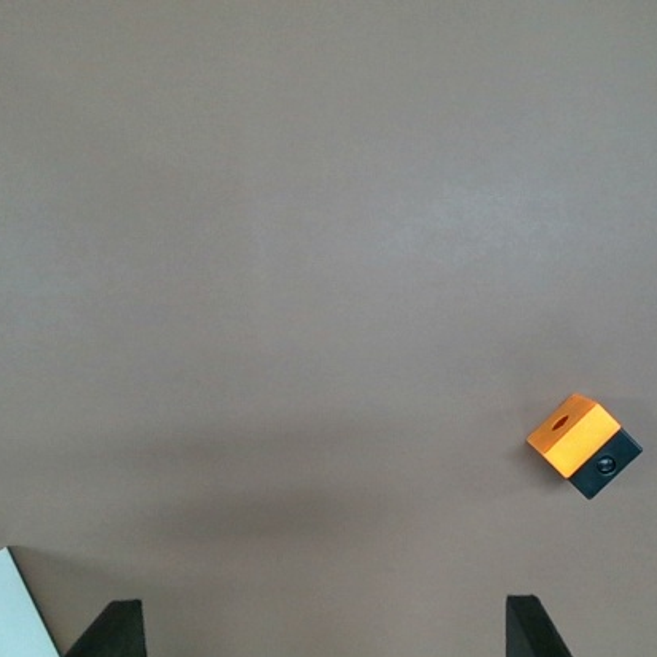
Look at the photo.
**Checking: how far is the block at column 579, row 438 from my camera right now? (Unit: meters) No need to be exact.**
I'd estimate 0.58 m.

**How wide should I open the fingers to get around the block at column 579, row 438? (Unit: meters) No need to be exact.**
0.08 m or so.

